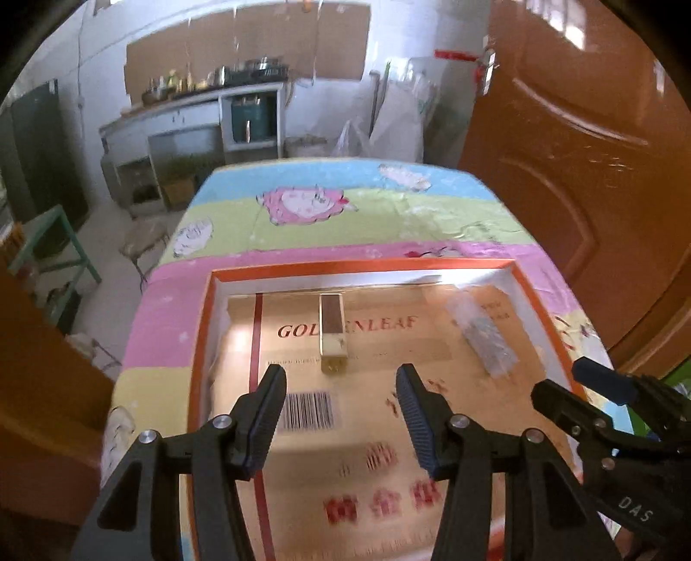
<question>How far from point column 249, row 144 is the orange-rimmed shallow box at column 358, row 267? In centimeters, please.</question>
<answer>I get 149.2cm.</answer>
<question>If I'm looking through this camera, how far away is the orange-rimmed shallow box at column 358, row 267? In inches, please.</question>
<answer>Somewhere near 8.7in.</answer>
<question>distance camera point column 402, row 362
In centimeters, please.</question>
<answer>Around 18.9cm.</answer>
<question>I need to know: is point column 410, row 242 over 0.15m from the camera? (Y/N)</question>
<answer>Y</answer>
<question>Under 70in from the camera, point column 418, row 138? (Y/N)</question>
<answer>Y</answer>
